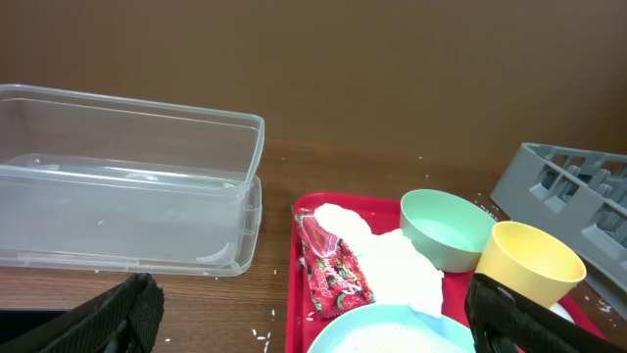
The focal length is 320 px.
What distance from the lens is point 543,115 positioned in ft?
2.131

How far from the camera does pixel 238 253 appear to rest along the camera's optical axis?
33.6 cm

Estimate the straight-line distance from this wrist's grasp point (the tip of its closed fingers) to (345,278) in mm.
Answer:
226

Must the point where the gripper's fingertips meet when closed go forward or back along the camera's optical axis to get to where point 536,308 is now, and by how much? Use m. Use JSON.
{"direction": "back", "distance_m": 0.026}

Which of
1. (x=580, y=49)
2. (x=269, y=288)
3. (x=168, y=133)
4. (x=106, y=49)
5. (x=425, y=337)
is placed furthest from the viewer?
(x=580, y=49)

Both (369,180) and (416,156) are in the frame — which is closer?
(369,180)

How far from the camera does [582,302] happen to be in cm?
35.7

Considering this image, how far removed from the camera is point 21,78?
517mm

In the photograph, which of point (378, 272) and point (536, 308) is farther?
point (378, 272)

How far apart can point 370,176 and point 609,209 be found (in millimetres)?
304

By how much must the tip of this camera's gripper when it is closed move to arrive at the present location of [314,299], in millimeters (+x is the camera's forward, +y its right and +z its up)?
(198, 2, -79)

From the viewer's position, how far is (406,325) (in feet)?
0.933

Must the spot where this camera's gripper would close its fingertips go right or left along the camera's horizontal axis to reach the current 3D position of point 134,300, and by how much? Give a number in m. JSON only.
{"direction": "left", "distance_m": 0.046}

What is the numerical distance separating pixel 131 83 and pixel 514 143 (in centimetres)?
75.9

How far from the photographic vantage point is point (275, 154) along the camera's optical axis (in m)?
0.554

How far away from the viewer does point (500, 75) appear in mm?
597

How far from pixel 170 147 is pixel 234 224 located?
204mm

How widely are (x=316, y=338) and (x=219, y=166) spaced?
287 mm

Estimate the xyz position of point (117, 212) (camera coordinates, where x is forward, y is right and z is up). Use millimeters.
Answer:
(274, -171, -30)

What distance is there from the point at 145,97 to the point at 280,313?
0.458 meters

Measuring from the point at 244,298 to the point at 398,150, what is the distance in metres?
0.463

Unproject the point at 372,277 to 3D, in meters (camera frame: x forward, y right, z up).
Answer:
(0.314, 0.058, -0.098)

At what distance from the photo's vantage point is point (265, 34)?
1.710ft

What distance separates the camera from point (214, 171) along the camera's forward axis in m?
0.454

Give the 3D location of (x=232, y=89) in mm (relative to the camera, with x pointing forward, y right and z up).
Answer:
(561, -143, 155)

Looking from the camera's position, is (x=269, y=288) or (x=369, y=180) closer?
(x=269, y=288)

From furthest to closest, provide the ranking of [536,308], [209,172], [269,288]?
[209,172]
[269,288]
[536,308]
